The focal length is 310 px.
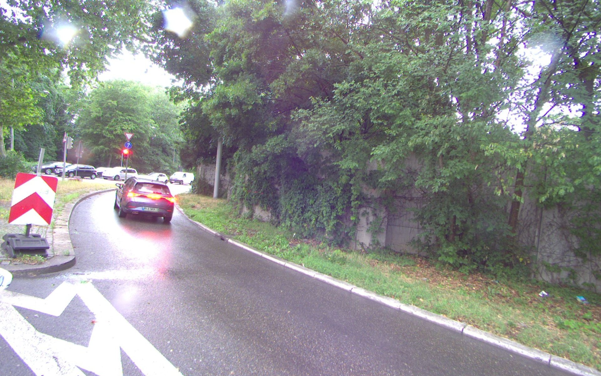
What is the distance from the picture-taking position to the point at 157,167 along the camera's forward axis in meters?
66.7

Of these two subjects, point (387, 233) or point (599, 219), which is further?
point (387, 233)

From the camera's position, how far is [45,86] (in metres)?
45.8

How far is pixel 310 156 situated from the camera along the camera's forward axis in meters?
8.63

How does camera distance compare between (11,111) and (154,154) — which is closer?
(11,111)

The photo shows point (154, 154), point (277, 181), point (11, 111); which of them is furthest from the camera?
point (154, 154)

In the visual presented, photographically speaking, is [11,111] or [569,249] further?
[11,111]

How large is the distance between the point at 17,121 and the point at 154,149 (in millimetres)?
47450

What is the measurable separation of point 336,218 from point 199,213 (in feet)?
26.9

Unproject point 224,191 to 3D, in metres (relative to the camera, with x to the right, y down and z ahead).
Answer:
(-6.10, -0.38, 24.49)

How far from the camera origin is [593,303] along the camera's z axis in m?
5.88

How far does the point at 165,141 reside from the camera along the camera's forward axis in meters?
66.5

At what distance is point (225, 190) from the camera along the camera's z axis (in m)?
24.5

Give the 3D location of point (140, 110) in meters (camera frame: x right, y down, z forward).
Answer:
(-29.25, -14.88, 55.78)

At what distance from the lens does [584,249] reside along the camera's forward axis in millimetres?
7055

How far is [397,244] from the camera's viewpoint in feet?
33.0

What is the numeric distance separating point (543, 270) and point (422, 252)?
311 cm

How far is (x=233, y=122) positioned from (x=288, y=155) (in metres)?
2.47

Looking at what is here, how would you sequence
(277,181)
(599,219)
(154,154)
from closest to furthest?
1. (599,219)
2. (277,181)
3. (154,154)

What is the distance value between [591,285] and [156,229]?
11506 mm

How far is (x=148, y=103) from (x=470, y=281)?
2407 inches

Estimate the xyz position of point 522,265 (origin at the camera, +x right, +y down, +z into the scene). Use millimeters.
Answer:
(5327, 1604, 7460)

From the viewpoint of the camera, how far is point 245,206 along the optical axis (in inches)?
552
